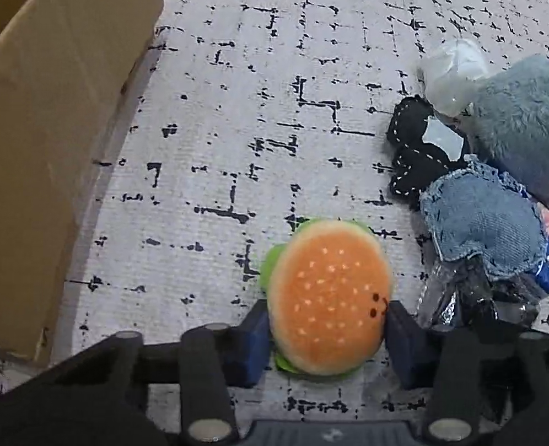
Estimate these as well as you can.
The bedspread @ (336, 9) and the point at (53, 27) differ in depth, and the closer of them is the point at (53, 27).
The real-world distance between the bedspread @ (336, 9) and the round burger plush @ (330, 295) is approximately 22.2 centimetres.
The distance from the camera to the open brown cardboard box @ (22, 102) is 10.4 centimetres.
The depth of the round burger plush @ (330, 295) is 13.3 centimetres.
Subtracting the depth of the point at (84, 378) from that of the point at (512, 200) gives 8.7 centimetres.
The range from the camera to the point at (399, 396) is 15.5 centimetres.
